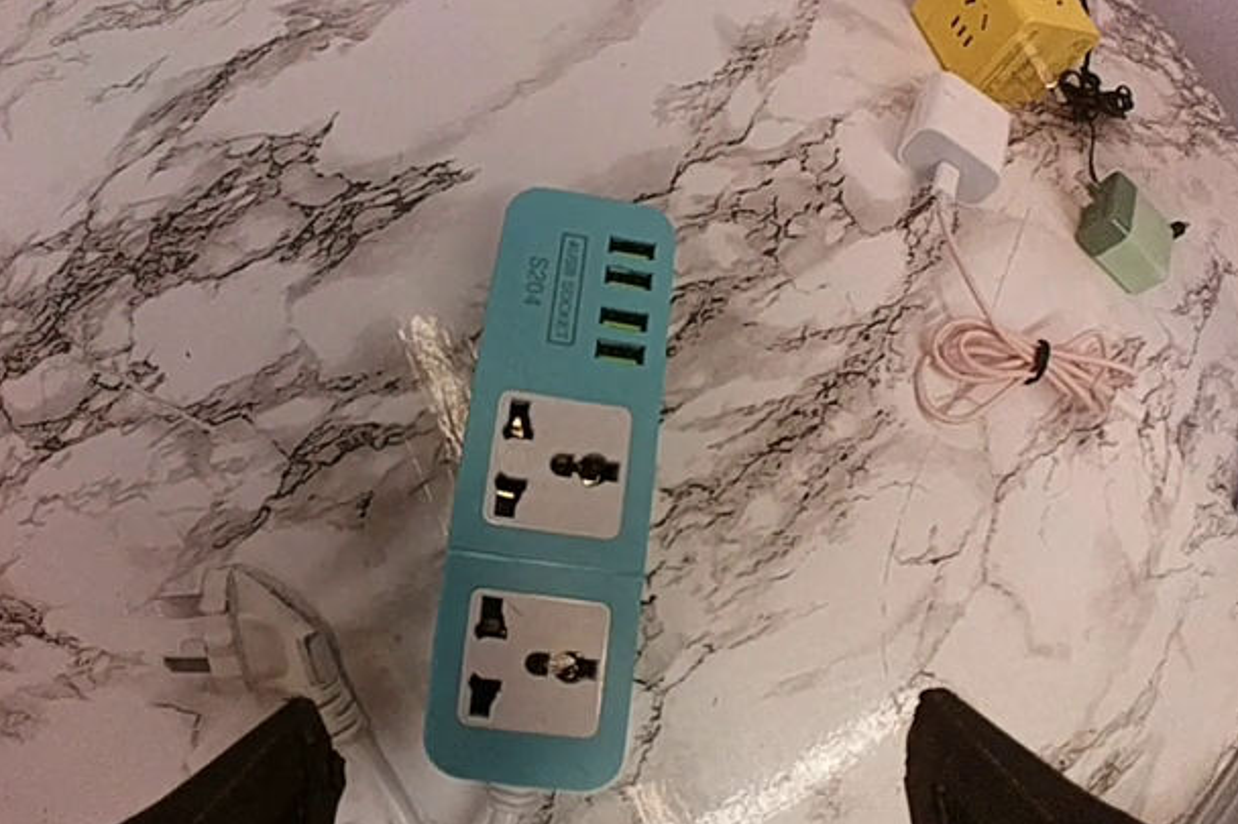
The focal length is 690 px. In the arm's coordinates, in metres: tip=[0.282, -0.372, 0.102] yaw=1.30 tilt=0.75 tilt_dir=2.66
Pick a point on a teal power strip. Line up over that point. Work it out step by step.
Teal power strip: pixel (540, 615)
Spot straight below the gripper: (572, 689)
Offset right in the picture ≈ -0.007 m
Offset up in the picture ≈ 0.019 m
Picture right, in the arm's axes = (cos(yaw), sin(yaw)) = (cos(1.30), sin(1.30)) = (0.267, 0.964)
Picture up, in the arm's axes = (-sin(yaw), cos(yaw)) = (-0.964, 0.267)
Move = offset right · picture right + offset up · picture up = -0.007 · (0.267, 0.964) + 0.019 · (-0.964, 0.267) = (-0.020, -0.002) m
Goal = tip + move = (0.282, -0.372) + (-0.020, -0.002) = (0.262, -0.374) m
Length of the move = √((-0.020)² + (-0.002)²) = 0.02010 m
Already lined up (within 0.02 m)? 0.02010 ≥ 0.02, so no
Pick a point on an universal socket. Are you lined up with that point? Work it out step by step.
Universal socket: pixel (534, 678)
Spot straight below the gripper: (572, 689)
Offset right in the picture ≈ -0.008 m
Offset up in the picture ≈ 0.003 m
Picture right, in the arm's axes = (cos(yaw), sin(yaw)) = (cos(1.30), sin(1.30)) = (0.267, 0.964)
Picture up, in the arm's axes = (-sin(yaw), cos(yaw)) = (-0.964, 0.267)
Move = offset right · picture right + offset up · picture up = -0.008 · (0.267, 0.964) + 0.003 · (-0.964, 0.267) = (-0.005, -0.007) m
Goal = tip + move = (0.282, -0.372) + (-0.005, -0.007) = (0.277, -0.379) m
Length of the move = √((-0.005)² + (-0.007)²) = 0.009 m
Lined up (within 0.02 m)? 0.009 < 0.02, so yes
